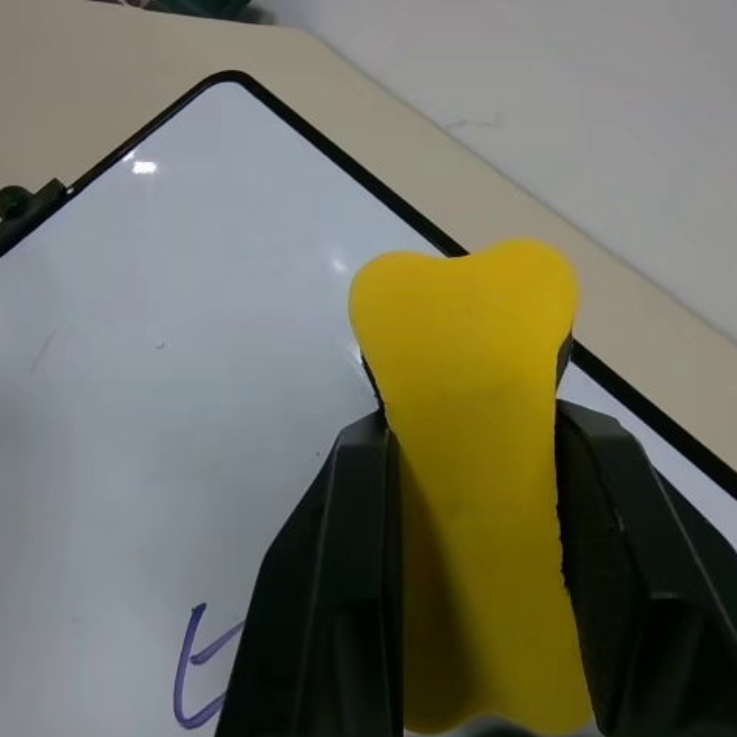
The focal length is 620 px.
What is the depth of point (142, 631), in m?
0.14
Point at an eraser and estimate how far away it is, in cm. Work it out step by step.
Location: (471, 469)
Edges: (461, 257), (487, 716)
Apparent size = √((487 - 461)² + (716 - 257)²) = 460 px
Physical size ≈ 6.4 cm
Distance = focal length · physical size / apparent size = 620 · 6.4 / 460 = 8.6 cm
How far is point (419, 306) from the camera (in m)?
0.09
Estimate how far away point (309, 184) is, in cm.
17.0
